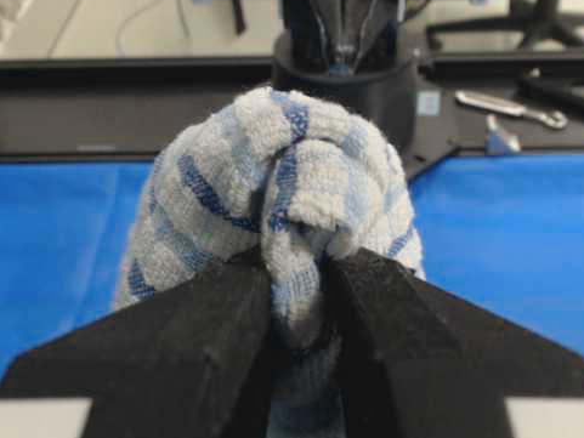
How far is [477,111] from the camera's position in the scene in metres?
0.749

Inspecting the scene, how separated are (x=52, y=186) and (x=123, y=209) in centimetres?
7.6

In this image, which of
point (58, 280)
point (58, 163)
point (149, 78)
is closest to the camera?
point (58, 280)

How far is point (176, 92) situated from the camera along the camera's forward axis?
80.3 centimetres

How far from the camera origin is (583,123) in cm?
73.0

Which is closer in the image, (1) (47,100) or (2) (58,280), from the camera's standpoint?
(2) (58,280)

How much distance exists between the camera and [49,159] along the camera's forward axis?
2.313 feet

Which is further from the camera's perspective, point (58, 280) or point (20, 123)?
point (20, 123)

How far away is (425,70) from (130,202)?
0.335 m

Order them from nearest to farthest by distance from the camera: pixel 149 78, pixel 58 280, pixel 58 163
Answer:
pixel 58 280, pixel 58 163, pixel 149 78

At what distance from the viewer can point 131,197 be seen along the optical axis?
65.8 centimetres

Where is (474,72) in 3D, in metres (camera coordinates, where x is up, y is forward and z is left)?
(0.152, 0.802, -0.189)

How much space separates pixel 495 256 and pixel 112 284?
0.289 metres

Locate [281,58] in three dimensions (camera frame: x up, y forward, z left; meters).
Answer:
(0.135, 0.653, 0.009)

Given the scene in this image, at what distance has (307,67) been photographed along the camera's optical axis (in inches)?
24.95

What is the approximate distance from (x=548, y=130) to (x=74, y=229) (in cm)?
43.6

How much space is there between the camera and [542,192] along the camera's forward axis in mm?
639

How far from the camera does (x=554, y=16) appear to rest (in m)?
2.050

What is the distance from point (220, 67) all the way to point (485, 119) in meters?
0.278

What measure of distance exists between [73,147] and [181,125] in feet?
0.339

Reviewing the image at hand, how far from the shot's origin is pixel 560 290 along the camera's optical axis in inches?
21.80

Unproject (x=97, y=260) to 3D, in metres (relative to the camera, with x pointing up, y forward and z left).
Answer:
(-0.032, 0.600, 0.151)

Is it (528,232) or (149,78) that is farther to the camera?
(149,78)
